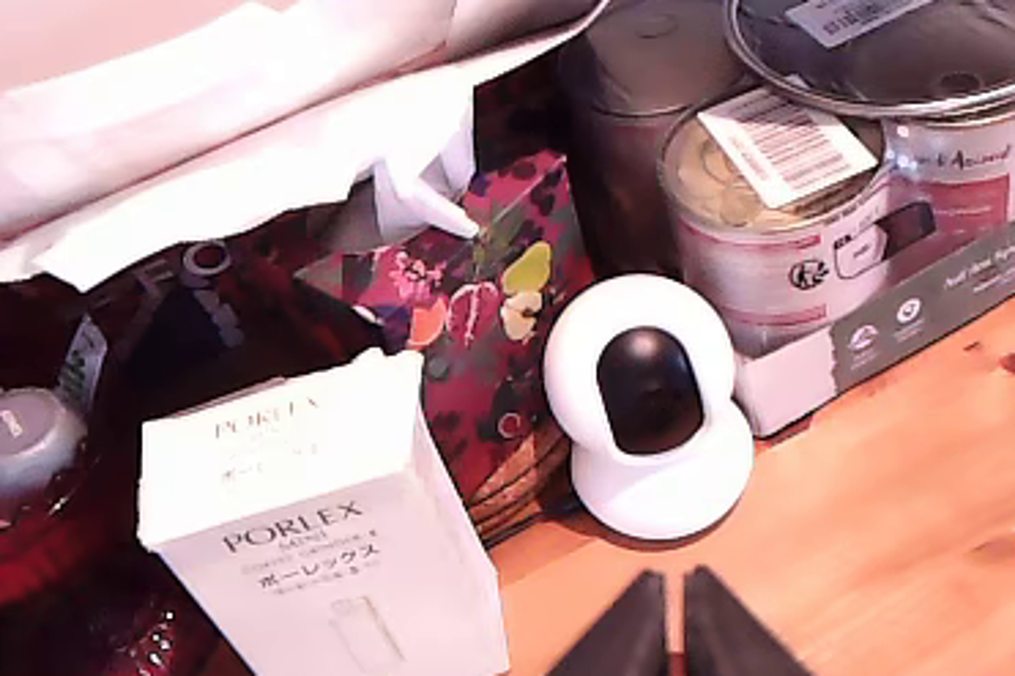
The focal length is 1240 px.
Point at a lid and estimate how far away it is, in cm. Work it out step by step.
Location: (652, 61)
Endpoints: (566, 86), (723, 36)
Size in the image = √((723 − 566)² + (86 − 36)²) = 165 px
Real size ≈ 8.2 cm
Depth = focal length × real size / size in the image = 1240 × 8.2 / 165 = 61.6 cm
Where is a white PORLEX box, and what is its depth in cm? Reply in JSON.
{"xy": [299, 502], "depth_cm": 40.0}
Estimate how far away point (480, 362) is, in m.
0.509
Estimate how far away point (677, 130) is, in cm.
55.0
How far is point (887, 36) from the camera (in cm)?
58.9
